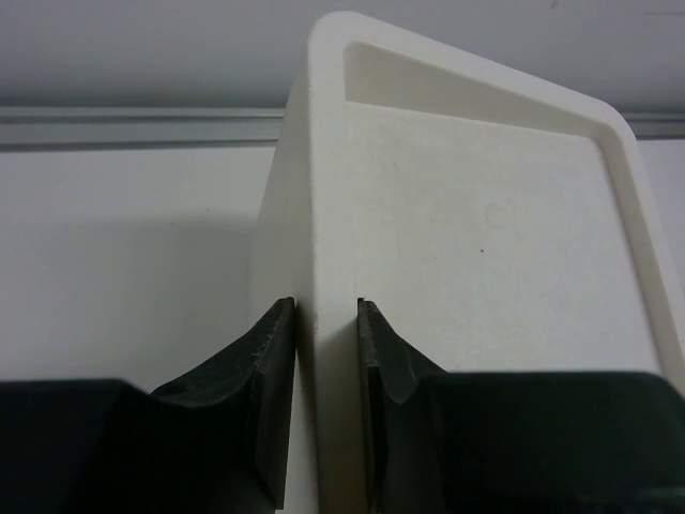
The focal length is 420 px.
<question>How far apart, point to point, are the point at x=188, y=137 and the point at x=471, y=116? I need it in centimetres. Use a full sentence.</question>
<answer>The distance from the point at x=188, y=137 to the point at x=471, y=116 is 26.7 cm.</answer>
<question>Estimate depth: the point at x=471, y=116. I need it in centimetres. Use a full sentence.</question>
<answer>The camera sees the point at x=471, y=116 at a depth of 19.7 cm.</answer>
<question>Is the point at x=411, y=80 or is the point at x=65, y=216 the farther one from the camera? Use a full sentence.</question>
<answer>Of the point at x=411, y=80 and the point at x=65, y=216, the one sitting further away is the point at x=65, y=216.</answer>
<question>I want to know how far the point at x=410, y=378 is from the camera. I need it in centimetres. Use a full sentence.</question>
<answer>From where the picture was taken, the point at x=410, y=378 is about 7.9 cm away.</answer>
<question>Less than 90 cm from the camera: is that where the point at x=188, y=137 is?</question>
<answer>Yes</answer>
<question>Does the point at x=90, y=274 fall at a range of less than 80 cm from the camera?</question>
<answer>Yes</answer>
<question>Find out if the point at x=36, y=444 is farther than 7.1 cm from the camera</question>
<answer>No</answer>
